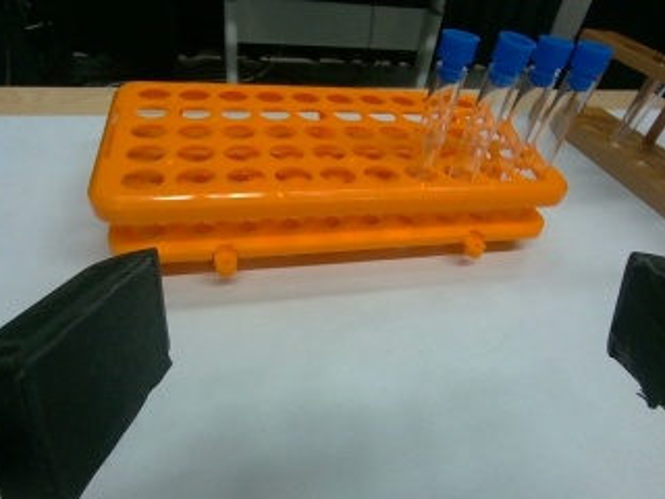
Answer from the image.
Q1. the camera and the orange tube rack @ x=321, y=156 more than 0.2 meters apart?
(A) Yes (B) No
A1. (A)

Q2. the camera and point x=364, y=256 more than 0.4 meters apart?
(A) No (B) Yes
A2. (A)

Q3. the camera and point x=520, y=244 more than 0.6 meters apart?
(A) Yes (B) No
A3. (B)

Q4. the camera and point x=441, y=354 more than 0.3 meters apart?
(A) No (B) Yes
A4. (A)

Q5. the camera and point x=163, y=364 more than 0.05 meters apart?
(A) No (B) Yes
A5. (B)

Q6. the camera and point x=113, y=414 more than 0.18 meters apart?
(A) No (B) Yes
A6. (A)

